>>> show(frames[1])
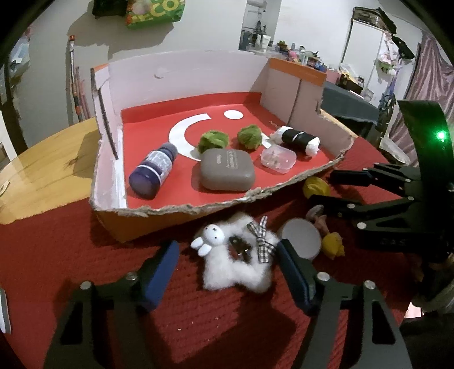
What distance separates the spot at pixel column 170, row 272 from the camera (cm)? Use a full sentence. The spot at pixel column 170, row 272 lies at roughly 9.3 cm from the camera.
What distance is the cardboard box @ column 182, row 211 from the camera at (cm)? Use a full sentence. From the lens, the cardboard box @ column 182, row 211 is about 9.5 cm away.
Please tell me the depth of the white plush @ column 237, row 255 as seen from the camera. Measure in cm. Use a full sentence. Relative to the camera, the white plush @ column 237, row 255 sits at a depth of 11.5 cm.
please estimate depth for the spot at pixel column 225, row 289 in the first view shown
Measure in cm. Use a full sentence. The depth of the spot at pixel column 225, row 289 in the first view shown is 11.0 cm.
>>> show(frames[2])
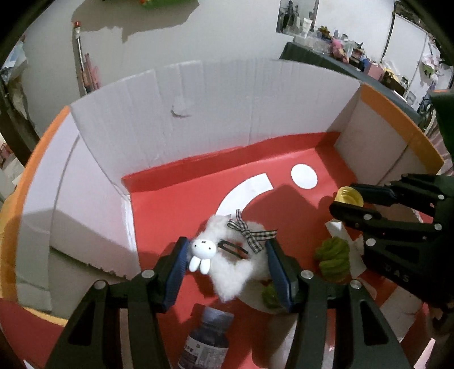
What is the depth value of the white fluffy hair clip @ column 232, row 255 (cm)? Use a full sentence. The estimated depth of the white fluffy hair clip @ column 232, row 255 from the camera is 12.1 cm.
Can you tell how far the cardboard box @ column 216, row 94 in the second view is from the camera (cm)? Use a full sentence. The range from the camera to the cardboard box @ column 216, row 94 in the second view is 11.4 cm.
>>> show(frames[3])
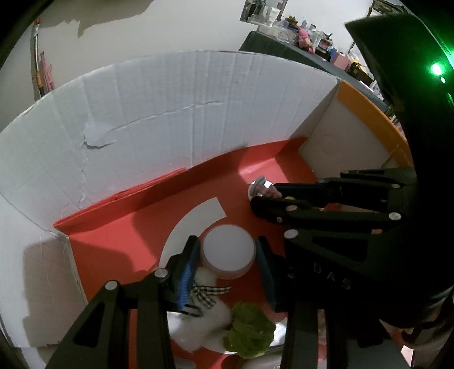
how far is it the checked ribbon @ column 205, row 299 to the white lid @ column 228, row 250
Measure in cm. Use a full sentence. The checked ribbon @ column 205, row 299 and the white lid @ column 228, row 250 sit about 3.8 cm from each other.
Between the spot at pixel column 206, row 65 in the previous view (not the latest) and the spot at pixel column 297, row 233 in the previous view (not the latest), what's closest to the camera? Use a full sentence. Of the spot at pixel column 297, row 233 in the previous view (not the latest) and the spot at pixel column 206, row 65 in the previous view (not the latest), the one nearer the lens is the spot at pixel column 206, row 65 in the previous view (not the latest).
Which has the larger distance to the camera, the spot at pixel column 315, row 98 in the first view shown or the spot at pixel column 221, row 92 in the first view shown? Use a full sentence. Comparing the spot at pixel column 315, row 98 in the first view shown with the spot at pixel column 221, row 92 in the first view shown, the object at greater depth is the spot at pixel column 221, row 92 in the first view shown.
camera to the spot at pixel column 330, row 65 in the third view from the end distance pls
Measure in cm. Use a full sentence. The image puts the spot at pixel column 330, row 65 in the third view from the end at a depth of 119.6 cm.
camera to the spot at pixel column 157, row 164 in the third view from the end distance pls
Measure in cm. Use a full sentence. Relative to the camera, the spot at pixel column 157, row 164 in the third view from the end sits at a depth of 13.7 cm.
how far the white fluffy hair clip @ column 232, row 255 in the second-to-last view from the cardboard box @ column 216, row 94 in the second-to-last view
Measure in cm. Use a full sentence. The distance from the white fluffy hair clip @ column 232, row 255 in the second-to-last view to the cardboard box @ column 216, row 94 in the second-to-last view is 12.0 cm.
